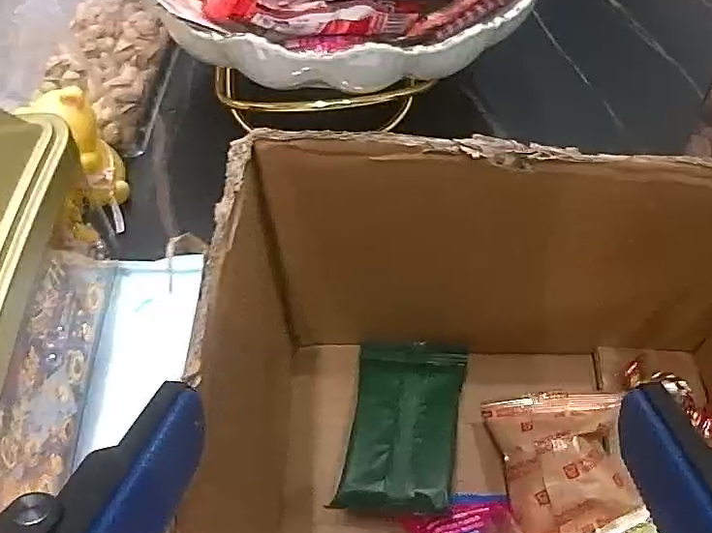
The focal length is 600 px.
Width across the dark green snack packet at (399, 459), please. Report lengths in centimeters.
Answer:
5 cm
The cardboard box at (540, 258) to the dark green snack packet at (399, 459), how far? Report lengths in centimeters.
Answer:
11 cm
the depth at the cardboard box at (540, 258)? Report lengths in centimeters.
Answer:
23 cm
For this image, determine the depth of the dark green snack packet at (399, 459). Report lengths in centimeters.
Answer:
25 cm
